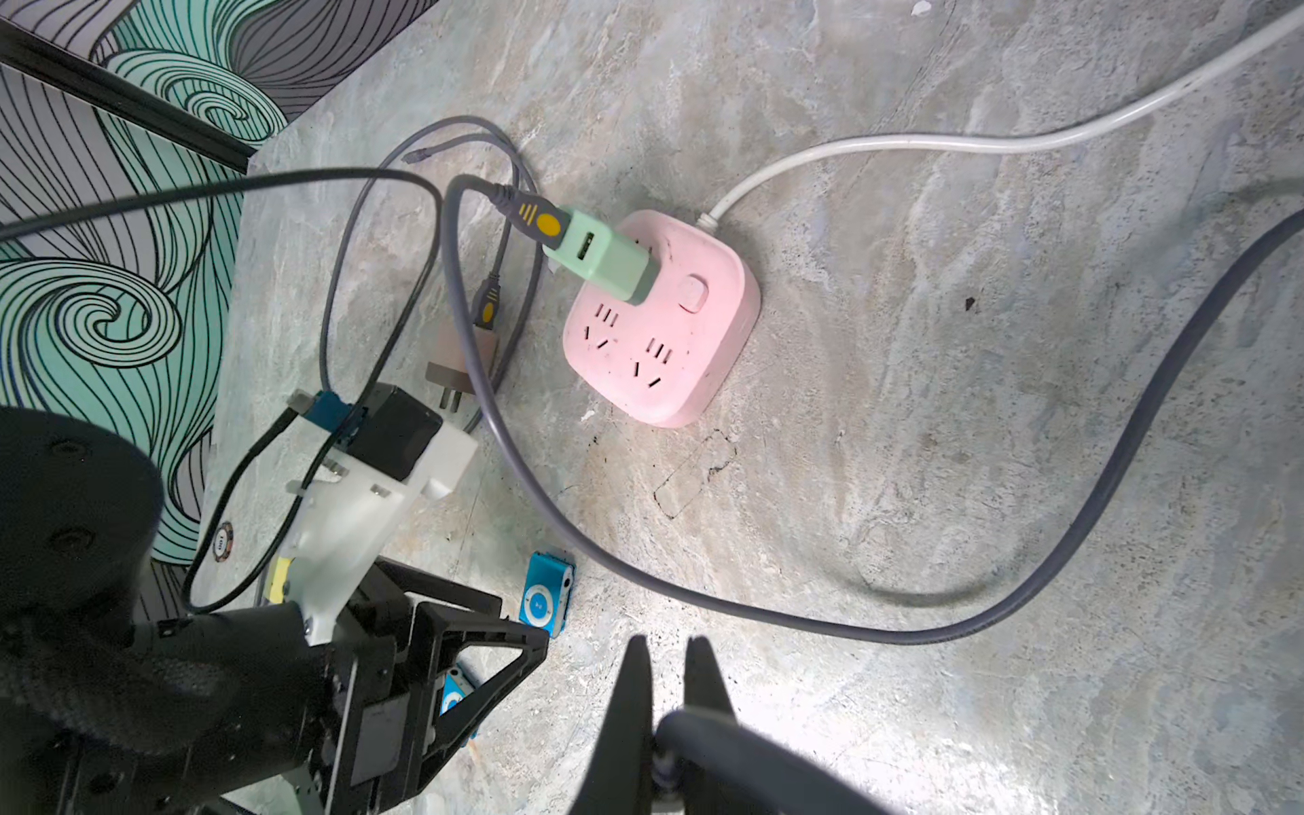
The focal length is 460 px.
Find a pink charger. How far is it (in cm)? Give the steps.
Position in the image: (654, 352)
Edge pixels: (613, 402), (709, 235)
Apparent size = sqrt((709 - 613)^2 + (402 - 235)^2) = 193 px
Real size ≈ 9.8 cm
Distance = focal length * real size / apparent size = 460 * 9.8 / 193 = 23.4 cm
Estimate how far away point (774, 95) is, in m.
0.27
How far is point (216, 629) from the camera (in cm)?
16.0
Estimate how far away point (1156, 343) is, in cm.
17.6
